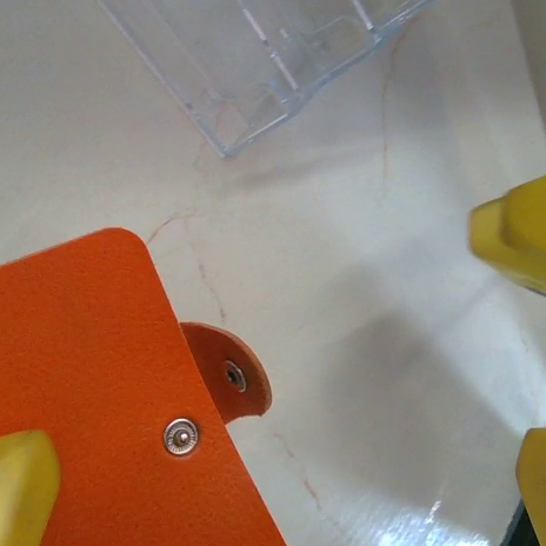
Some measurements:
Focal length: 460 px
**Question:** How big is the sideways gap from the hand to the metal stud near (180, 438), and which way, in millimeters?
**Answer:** 23 millimeters to the left

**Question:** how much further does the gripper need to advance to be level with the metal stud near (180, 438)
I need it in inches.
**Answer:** approximately 0.4 inches

